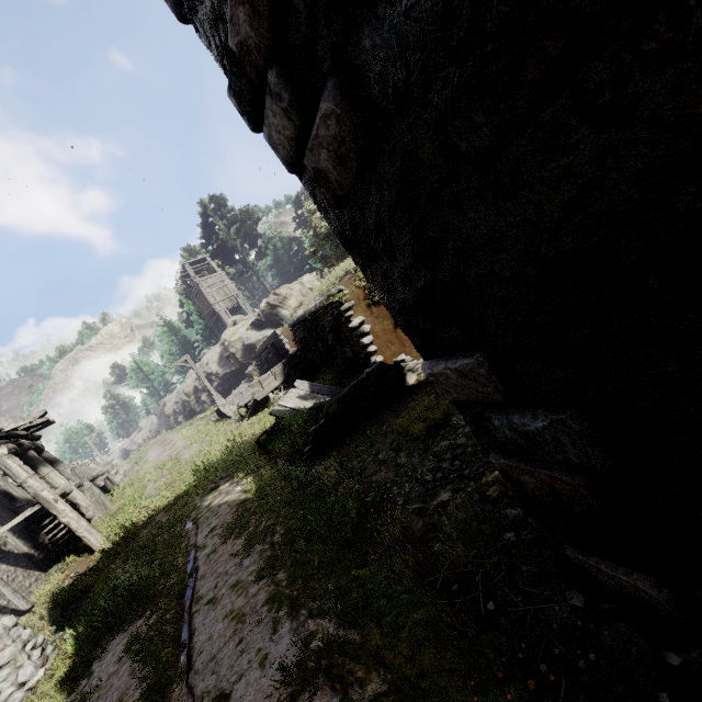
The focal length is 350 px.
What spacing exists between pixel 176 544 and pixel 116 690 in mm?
3322

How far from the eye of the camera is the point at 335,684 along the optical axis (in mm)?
3033

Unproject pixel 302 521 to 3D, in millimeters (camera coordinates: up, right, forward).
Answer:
(-2722, -779, 5602)

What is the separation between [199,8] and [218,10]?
0.91 feet

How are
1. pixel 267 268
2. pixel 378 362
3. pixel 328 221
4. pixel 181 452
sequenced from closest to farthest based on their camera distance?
pixel 328 221 < pixel 378 362 < pixel 181 452 < pixel 267 268

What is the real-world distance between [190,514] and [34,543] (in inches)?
359

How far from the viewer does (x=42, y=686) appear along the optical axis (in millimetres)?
5758

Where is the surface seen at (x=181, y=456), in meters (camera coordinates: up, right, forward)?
(-5.01, -8.03, 16.62)

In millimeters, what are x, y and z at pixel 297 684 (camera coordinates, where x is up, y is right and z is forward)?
(-3057, -487, 3213)

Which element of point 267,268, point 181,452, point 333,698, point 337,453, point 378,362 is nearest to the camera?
point 333,698

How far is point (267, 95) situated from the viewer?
2213 millimetres

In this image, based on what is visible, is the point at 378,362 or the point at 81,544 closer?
the point at 378,362

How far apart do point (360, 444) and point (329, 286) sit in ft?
17.1

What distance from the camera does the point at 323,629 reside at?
3639mm

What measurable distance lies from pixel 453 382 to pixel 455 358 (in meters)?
0.22

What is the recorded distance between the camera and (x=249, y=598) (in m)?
4.73

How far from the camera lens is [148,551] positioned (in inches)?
320

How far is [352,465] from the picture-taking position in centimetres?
646

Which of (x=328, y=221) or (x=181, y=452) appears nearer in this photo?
(x=328, y=221)

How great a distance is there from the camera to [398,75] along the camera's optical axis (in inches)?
59.4

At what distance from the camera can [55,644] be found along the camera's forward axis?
6.98m

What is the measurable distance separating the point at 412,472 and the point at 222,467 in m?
7.17

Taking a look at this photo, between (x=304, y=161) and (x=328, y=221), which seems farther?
(x=328, y=221)
